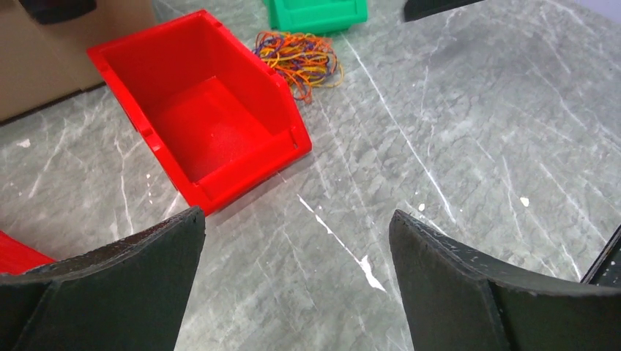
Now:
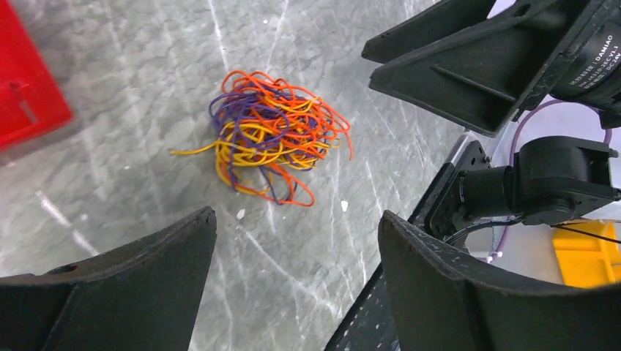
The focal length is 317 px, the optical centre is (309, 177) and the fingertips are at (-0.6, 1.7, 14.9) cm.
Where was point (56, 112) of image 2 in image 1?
[305, 143]
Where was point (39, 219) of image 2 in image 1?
[299, 207]
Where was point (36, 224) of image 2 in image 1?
[298, 210]
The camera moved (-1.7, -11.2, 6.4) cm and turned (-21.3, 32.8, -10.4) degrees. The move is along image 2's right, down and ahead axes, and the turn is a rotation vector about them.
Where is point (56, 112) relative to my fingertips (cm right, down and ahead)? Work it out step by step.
Match in image 1: (305, 143)
Lens distortion: small
With the camera's turn undone = (305, 143) rotated by (21.3, -32.8, 10.4) degrees = (105, -34)
Shift in y = -34 − 112 = -146 px
Pixels from centre = -34 − 177 = -211 px
Depth = (focal length × move down − pixels from centre × move ahead) ÷ shift = (317 × (-11.2) − (-211) × 6.4) ÷ (-146) = (-3550.4 − (-1350.4)) ÷ (-146) = -2200 ÷ (-146) = 15.1 cm
Right of the camera = (x − centre x) × depth ÷ focal length = (56 − 309) × 15.1 ÷ 317 = -12.1 cm
Down from the camera = (y − centre y) × depth ÷ focal length = (112 − 177) × 15.1 ÷ 317 = -3.1 cm
From the fingertips = (right, down, depth) − fingertips = (-12.1, -3.1, 15.1) − (-0.6, 1.7, 14.9) = (-11.5, -4.8, 0.2) cm
If I closed now, would that point be between the fingertips? no
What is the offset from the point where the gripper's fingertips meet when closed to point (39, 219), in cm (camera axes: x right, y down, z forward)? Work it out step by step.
Match in image 1: (299, 207)
Lens distortion: small
With the camera's turn undone = (299, 207) rotated by (21.3, -32.8, 10.4) degrees = (89, 53)
Shift in y = 53 − 219 = -166 px
Pixels from centre = 53 − 177 = -124 px
Depth = (focal length × move down − pixels from centre × move ahead) ÷ shift = (317 × (-11.2) − (-124) × 6.4) ÷ (-166) = (-3550.4 − (-793.6)) ÷ (-166) = -2756.8 ÷ (-166) = 16.6 cm
Right of the camera ≈ -14.3 cm
Down from the camera ≈ 2.2 cm
From the fingertips = (right, down, depth) − fingertips = (-14.3, 2.2, 16.6) − (-0.6, 1.7, 14.9) = (-13.7, 0.5, 1.7) cm
If I closed now, would that point be between the fingertips? no
